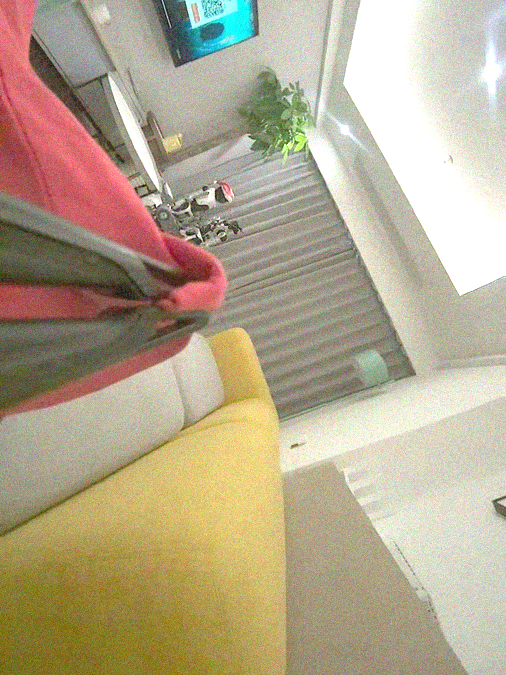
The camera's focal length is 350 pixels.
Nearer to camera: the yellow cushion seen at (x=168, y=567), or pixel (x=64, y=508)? the yellow cushion seen at (x=168, y=567)
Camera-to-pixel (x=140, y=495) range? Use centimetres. 58.6 centimeters
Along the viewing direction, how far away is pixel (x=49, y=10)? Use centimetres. 160.2 centimeters
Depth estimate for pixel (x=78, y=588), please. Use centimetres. 40.4 centimeters
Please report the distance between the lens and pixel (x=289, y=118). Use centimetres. 311.0 centimeters
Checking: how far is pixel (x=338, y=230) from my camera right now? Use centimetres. 387.2 centimeters
